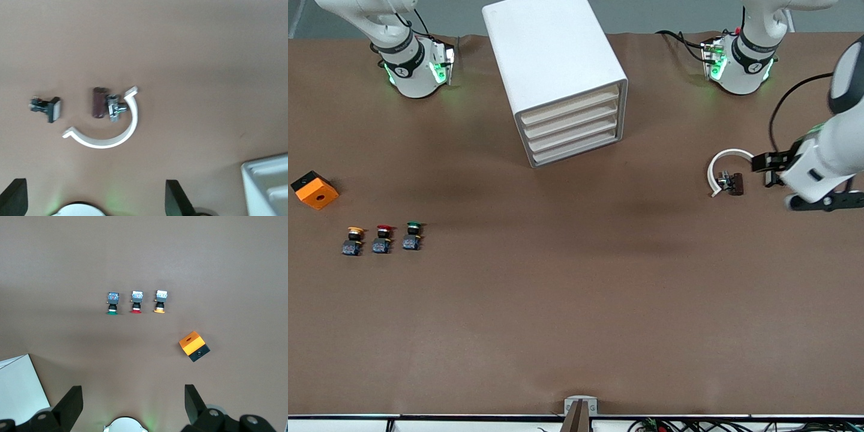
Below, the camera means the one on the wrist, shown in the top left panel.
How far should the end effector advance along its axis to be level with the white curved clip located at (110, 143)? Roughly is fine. 0.37 m in the pointing direction.
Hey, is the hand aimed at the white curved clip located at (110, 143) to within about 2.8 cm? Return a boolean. False
